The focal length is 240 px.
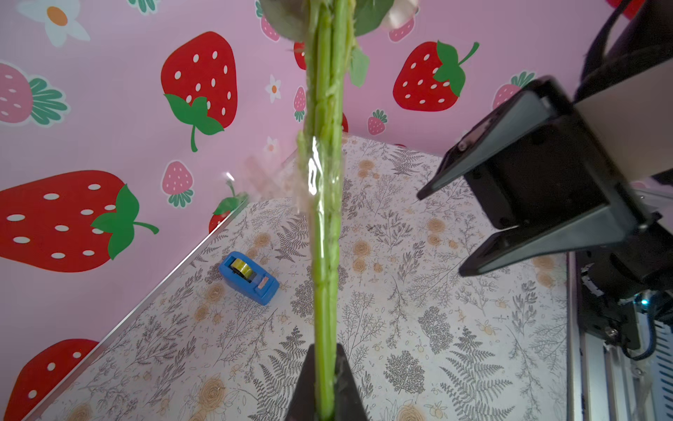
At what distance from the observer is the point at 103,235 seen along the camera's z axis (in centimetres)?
39.1

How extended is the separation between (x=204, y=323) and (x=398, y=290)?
0.378 m

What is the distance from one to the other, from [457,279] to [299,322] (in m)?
0.311

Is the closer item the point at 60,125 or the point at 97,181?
the point at 60,125

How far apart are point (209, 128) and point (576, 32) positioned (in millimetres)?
743

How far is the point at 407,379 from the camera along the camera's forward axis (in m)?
0.366

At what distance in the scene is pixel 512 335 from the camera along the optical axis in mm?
387

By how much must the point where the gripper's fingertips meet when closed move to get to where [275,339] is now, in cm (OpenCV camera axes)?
(-9.6, 15.3, 32.8)

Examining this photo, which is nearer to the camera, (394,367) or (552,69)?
(394,367)

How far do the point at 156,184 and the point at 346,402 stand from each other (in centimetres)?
51.1

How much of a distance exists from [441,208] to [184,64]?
59.4 centimetres

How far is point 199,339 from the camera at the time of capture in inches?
17.27

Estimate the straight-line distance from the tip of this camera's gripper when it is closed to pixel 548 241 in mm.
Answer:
142

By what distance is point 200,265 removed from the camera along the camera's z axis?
539 millimetres

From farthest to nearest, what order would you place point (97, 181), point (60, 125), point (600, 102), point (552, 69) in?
point (552, 69) > point (97, 181) > point (60, 125) > point (600, 102)

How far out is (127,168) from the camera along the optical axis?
15.50 inches

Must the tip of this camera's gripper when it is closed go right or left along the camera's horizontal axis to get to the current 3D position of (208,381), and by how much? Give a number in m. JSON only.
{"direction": "left", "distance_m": 0.202}

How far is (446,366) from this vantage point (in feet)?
1.217

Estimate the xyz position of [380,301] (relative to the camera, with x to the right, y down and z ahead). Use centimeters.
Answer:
(9.7, 14.7, 44.2)

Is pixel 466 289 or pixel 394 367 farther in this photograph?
pixel 466 289

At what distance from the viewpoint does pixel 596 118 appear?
0.403 ft

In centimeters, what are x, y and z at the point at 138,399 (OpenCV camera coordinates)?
(-31.6, 28.1, 38.9)

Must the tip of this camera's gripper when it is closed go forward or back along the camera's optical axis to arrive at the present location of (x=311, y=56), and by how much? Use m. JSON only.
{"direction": "back", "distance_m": 0.038}

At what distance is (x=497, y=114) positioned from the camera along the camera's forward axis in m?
0.142

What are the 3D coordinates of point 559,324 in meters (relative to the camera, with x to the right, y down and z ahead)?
(0.383, 0.164, 0.389)

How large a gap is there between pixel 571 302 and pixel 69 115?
0.820m

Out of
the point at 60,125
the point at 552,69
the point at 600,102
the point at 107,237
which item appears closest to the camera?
the point at 600,102
